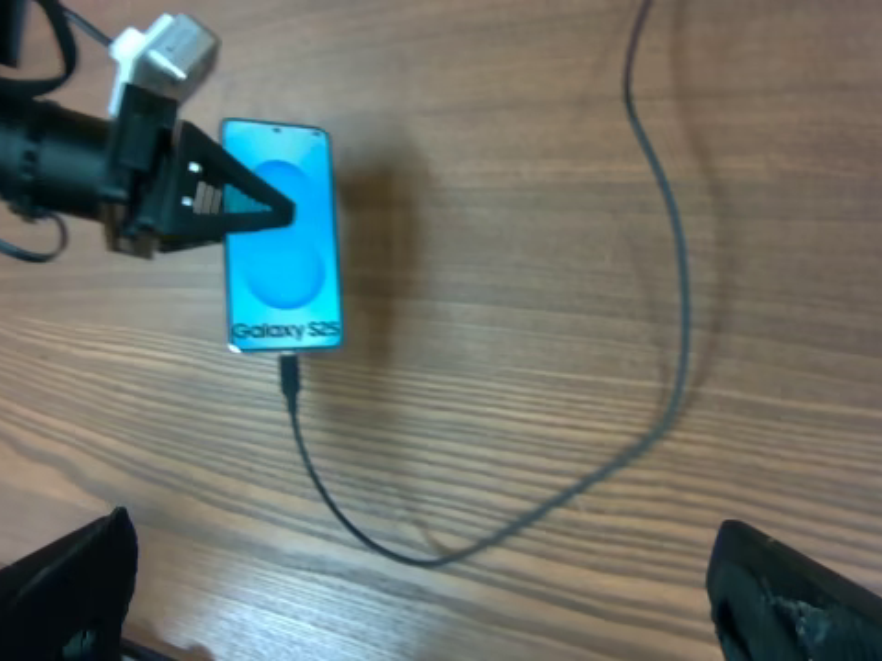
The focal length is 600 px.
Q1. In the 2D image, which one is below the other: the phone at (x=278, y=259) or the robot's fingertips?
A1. the robot's fingertips

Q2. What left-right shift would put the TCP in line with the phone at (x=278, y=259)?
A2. 8.8 cm to the left

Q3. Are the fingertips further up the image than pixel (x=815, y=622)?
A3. yes

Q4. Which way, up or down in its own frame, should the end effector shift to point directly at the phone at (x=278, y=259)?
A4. down

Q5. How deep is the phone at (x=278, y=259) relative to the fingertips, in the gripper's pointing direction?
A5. 27.1 cm

